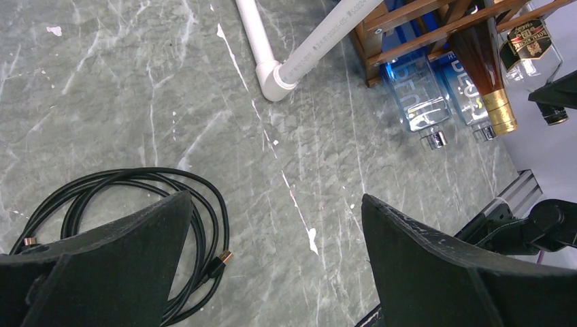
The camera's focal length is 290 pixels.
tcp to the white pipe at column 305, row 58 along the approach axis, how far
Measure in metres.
0.204
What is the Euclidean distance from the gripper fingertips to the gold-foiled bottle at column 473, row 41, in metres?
0.425
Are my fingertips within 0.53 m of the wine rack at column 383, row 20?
yes
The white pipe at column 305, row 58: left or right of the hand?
right
